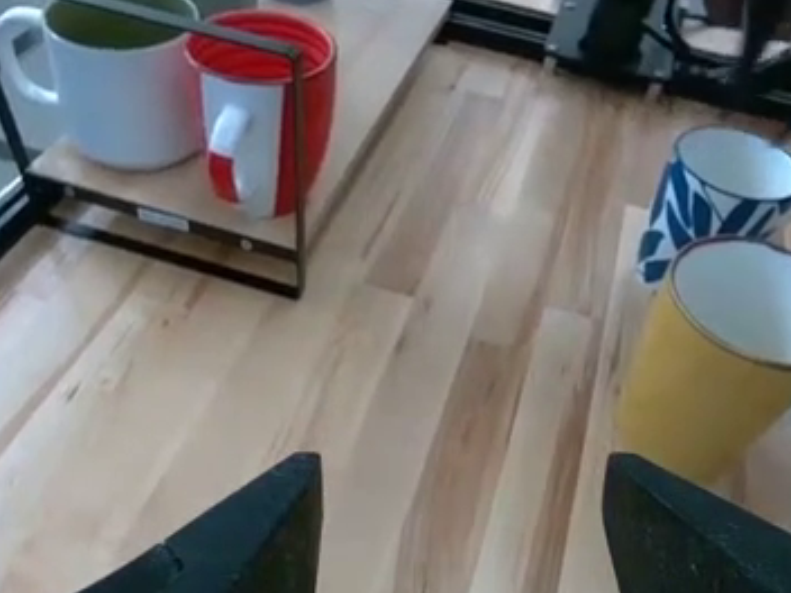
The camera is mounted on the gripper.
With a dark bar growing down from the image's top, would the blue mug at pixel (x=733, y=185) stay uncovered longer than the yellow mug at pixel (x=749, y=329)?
no
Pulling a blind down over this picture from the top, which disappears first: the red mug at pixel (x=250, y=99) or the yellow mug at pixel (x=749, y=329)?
the red mug
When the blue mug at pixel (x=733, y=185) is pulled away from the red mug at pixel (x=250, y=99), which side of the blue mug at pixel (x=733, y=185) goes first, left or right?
right
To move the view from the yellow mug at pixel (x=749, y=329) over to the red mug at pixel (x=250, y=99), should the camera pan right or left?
left
